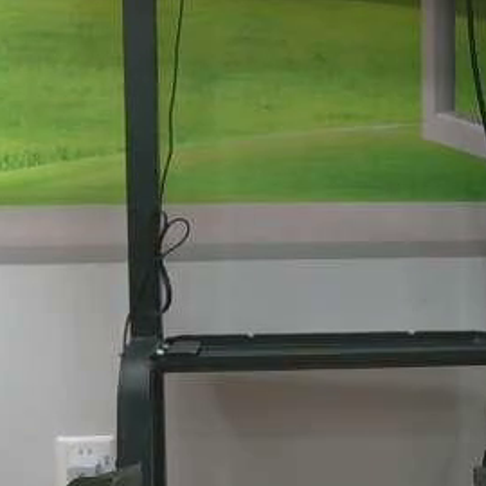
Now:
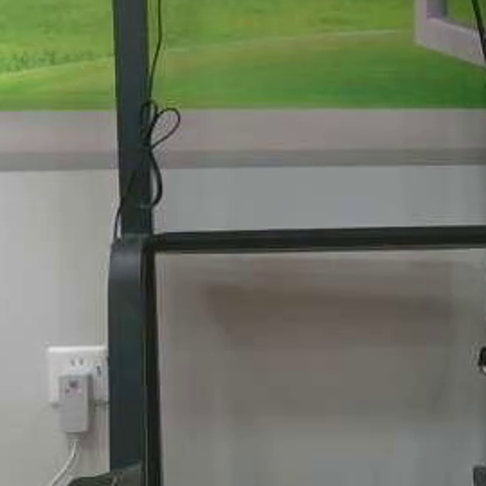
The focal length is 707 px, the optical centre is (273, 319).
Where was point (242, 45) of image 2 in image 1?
[251, 141]
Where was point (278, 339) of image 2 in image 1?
[284, 428]
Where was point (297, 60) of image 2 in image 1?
[306, 155]
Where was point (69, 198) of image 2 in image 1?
[79, 291]
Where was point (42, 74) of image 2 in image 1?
[54, 170]
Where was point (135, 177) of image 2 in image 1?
[145, 285]
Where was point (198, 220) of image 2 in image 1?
[207, 312]
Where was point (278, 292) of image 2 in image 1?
[284, 382]
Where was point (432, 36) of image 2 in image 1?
[440, 131]
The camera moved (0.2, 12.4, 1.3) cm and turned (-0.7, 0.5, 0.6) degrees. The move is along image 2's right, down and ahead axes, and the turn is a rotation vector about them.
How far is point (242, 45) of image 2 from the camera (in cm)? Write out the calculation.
Match in image 1: (251, 141)
Lens distortion: small
Corrected for the turn = (251, 141) rotated by (0.7, -0.5, -0.6) degrees = (243, 132)
Parallax in y = 132 - 45 = 87 px
Pixels from centre = 132 - 319 = -187 px
Depth = (focal length * move down - pixels from centre * move ahead) / parallax = (707 * 12.4 - (-187) * 1.3) / 87 = (8766.8 - (-243.1)) / 87 = 9009.9 / 87 = 103.6 cm
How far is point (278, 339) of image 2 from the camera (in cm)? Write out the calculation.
Match in image 1: (284, 428)
Lens distortion: small
Corrected for the turn = (284, 428) rotated by (0.7, -0.5, -0.6) degrees = (279, 419)
Parallax in y = 419 - 339 = 80 px
Pixels from centre = 419 - 319 = 100 px
Depth = (focal length * move down - pixels from centre * move ahead) / parallax = (707 * 12.4 - 100 * 1.3) / 80 = (8766.8 - 130) / 80 = 8636.8 / 80 = 108.0 cm
